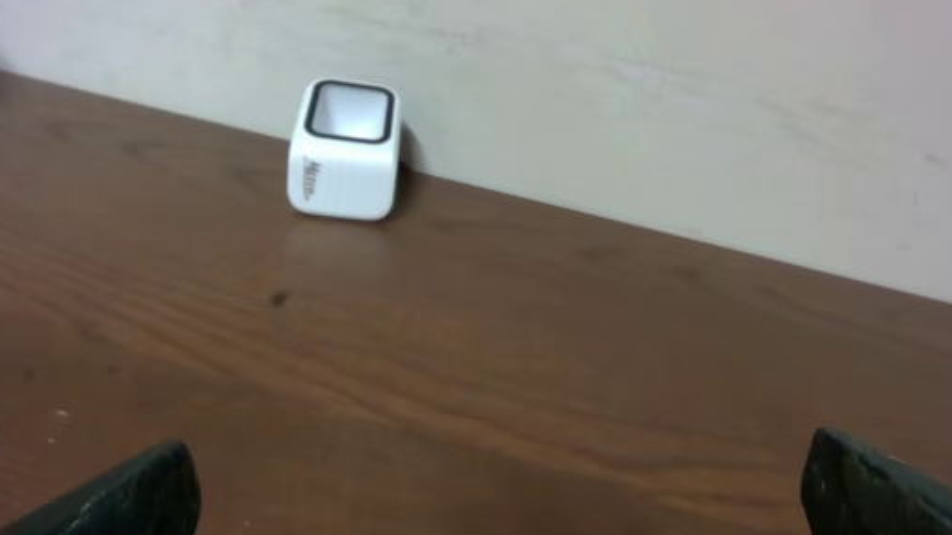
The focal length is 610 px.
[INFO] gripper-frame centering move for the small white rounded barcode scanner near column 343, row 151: Left: 12.1 cm / down: 4.3 cm.
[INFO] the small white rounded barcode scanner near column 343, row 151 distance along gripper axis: 41.1 cm.
